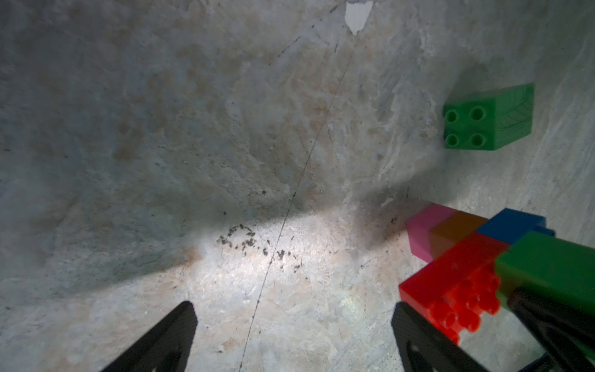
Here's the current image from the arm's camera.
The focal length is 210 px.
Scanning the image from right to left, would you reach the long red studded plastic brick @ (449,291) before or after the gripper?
before
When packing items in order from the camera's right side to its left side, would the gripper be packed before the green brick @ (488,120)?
no
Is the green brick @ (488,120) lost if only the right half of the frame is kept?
no
